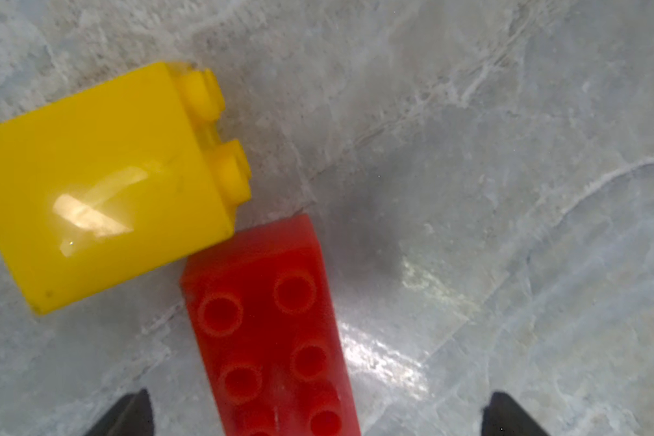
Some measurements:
Question: In a coordinate system for this image where y increases upward, would the red oblong brick seen at column 263, row 327 get a lower y value than the yellow brick seen at column 100, row 184?
Answer: yes

Question: If the image is rotated 180 degrees, which side of the red oblong brick seen at column 263, row 327 does the yellow brick seen at column 100, row 184 end up on: left or right?
Answer: right

Question: Measuring how far the yellow brick seen at column 100, row 184 is from the red oblong brick seen at column 263, row 327, with the tape's end hooked on the red oblong brick seen at column 263, row 327, which way does the tape run across the photo: right or left?
Answer: left

